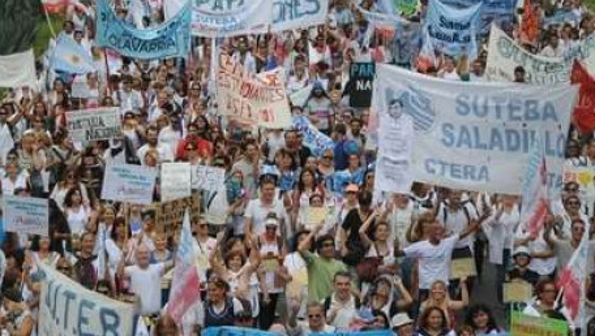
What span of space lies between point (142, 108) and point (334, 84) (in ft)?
9.80

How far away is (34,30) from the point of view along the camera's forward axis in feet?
141

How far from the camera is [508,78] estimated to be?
1039 inches

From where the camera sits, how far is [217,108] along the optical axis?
88.2 ft

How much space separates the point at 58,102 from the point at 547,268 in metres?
9.85

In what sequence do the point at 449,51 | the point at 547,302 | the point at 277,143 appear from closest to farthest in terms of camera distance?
the point at 547,302, the point at 277,143, the point at 449,51

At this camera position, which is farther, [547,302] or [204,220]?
[204,220]

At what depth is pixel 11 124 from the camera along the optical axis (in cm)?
2632

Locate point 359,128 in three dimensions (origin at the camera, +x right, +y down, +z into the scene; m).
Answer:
(0.67, -0.43, 25.06)

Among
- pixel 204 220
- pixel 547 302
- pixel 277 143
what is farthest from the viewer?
pixel 277 143

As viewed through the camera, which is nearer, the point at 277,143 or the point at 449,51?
the point at 277,143

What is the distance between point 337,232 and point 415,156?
1443 millimetres

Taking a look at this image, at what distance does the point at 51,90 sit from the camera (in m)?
30.5

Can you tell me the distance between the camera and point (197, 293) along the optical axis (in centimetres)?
1695

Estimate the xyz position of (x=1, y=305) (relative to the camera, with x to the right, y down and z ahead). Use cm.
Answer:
(-238, 111, 1863)

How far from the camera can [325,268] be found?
19263 millimetres

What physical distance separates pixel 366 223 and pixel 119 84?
9.07 m

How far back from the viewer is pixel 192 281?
55.4ft

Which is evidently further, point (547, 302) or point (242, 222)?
point (242, 222)

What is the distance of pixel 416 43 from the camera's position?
1286 inches

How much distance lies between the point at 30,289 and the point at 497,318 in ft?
16.5

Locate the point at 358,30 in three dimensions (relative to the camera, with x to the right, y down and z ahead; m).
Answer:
(0.90, -2.05, 34.46)

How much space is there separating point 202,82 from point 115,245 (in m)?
9.29
